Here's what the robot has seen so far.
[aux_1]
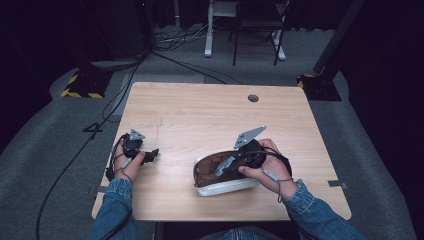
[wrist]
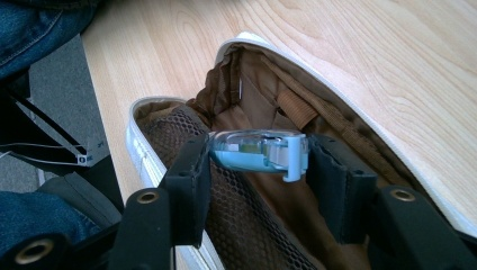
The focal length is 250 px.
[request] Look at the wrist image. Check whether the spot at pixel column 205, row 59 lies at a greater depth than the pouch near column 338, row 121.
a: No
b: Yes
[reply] b: Yes
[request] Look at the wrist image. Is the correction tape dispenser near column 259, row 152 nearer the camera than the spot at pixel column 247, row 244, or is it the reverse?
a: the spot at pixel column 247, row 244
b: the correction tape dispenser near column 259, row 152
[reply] b: the correction tape dispenser near column 259, row 152
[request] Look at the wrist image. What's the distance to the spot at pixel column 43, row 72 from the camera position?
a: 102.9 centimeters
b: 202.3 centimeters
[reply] a: 102.9 centimeters
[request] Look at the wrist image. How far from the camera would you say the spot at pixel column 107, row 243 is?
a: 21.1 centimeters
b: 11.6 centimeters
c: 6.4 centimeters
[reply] c: 6.4 centimeters
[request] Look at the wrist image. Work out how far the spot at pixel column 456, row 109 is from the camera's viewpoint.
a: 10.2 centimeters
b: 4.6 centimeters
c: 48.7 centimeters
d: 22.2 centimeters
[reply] d: 22.2 centimeters
